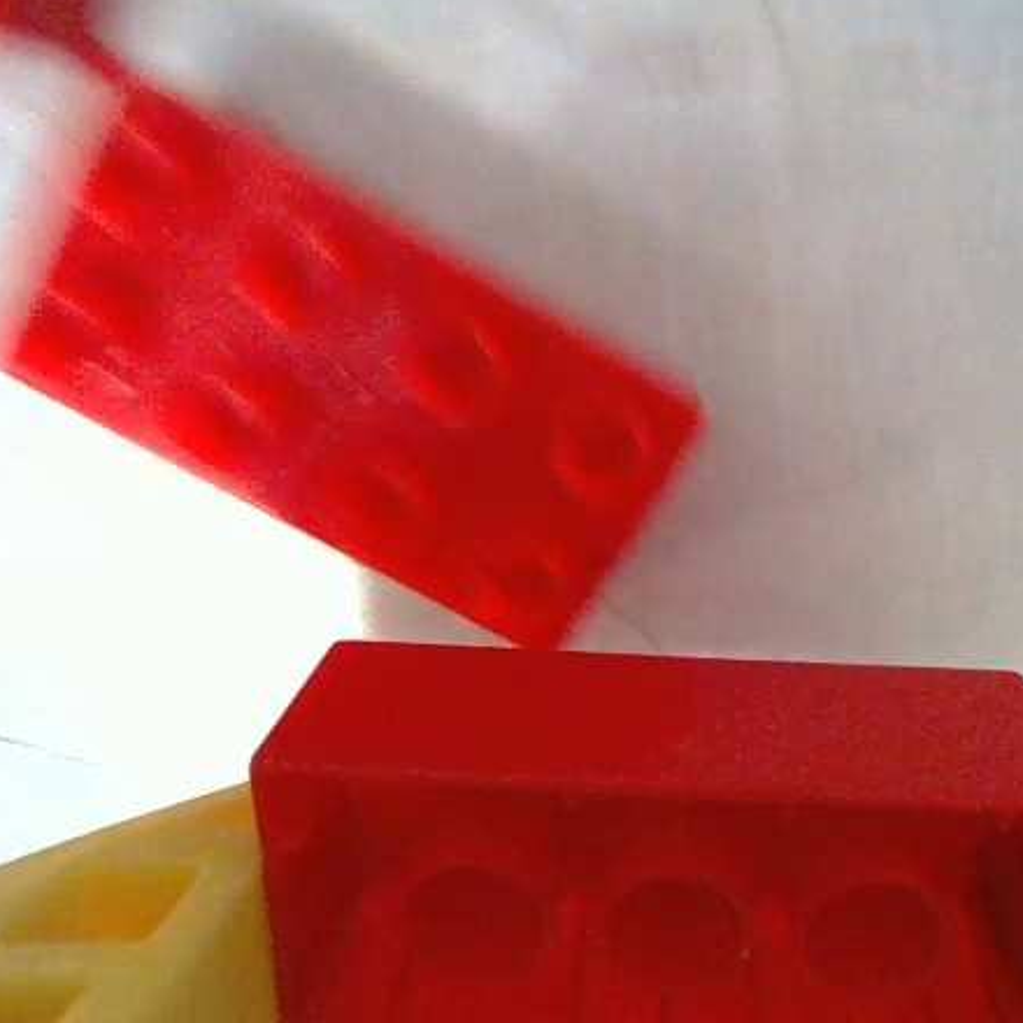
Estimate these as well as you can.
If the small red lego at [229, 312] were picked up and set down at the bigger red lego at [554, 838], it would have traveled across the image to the right.
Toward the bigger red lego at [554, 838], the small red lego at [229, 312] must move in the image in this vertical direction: down.
